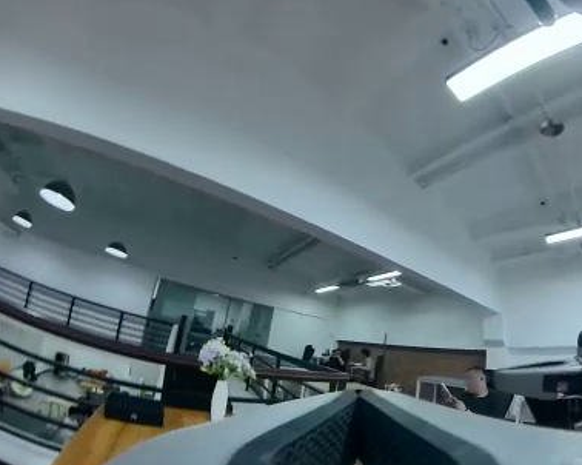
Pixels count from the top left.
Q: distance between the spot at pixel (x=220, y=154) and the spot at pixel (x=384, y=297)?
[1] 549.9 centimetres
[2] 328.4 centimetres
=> 1
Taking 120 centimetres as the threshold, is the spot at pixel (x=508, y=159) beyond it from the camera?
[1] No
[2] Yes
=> 2
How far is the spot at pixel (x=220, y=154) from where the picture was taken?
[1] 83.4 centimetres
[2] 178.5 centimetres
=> 2
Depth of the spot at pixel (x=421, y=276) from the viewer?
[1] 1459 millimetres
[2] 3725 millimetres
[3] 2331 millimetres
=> 3
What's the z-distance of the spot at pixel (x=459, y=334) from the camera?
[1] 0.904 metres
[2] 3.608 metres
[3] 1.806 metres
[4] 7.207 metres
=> 2
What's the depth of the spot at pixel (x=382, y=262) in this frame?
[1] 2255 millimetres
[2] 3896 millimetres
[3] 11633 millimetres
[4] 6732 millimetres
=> 1
